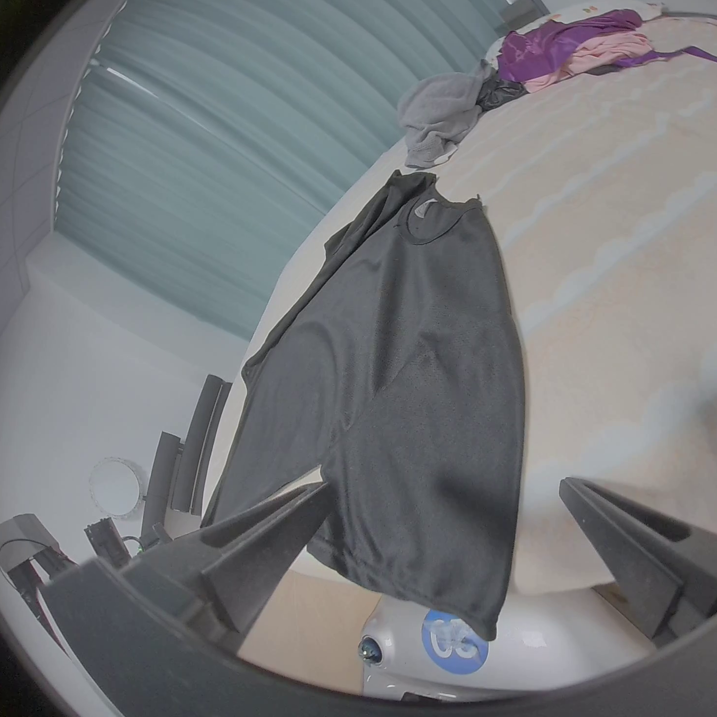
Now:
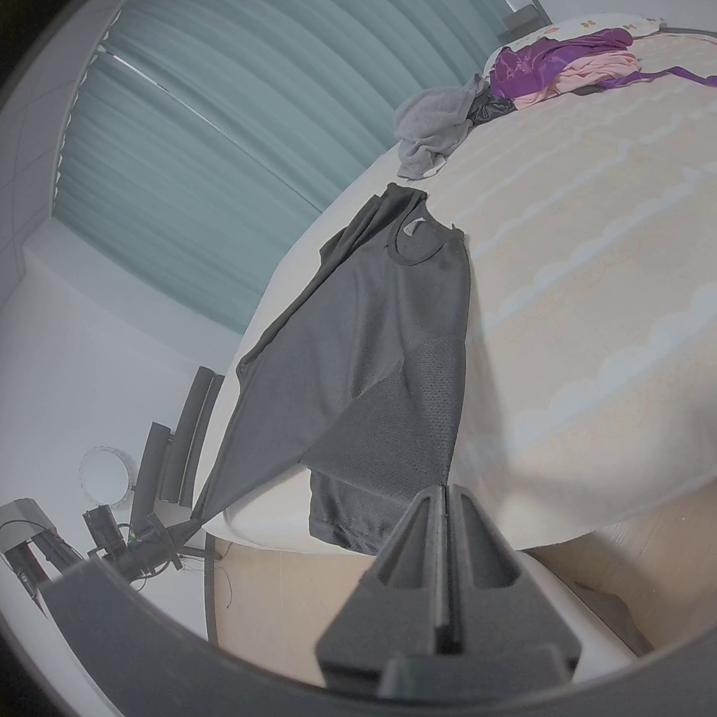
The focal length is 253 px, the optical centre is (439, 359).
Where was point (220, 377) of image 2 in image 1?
[228, 385]
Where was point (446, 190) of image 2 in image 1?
[464, 173]
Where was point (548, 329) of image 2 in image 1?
[624, 316]
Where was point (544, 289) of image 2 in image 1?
[609, 269]
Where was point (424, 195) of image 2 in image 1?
[435, 178]
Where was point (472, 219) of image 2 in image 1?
[501, 198]
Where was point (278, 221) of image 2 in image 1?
[281, 225]
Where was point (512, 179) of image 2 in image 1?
[541, 155]
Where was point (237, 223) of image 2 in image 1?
[240, 229]
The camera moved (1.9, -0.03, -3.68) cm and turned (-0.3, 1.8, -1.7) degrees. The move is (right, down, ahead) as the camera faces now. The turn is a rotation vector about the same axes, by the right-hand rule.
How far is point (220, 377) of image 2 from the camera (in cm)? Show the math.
Same point in image 1: (228, 385)
Lens distortion: too large to triangulate
Estimated depth ≈ 189.8 cm
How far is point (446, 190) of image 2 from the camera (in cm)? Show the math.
Same point in image 1: (464, 173)
Lens distortion: too large to triangulate
Estimated depth ≈ 30.8 cm
